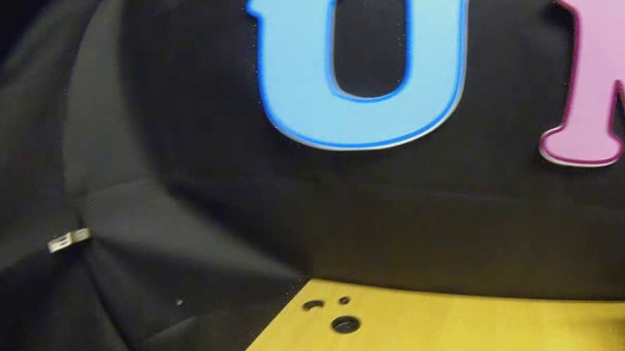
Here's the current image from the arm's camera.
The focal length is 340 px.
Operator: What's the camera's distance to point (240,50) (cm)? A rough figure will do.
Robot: around 51 cm
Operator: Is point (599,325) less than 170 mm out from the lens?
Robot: nope
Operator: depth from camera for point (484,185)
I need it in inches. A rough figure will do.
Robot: around 17 in
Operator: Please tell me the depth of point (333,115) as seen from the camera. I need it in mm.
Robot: around 474 mm
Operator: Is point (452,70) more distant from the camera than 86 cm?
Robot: nope
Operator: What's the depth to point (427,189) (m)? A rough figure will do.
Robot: around 0.47 m
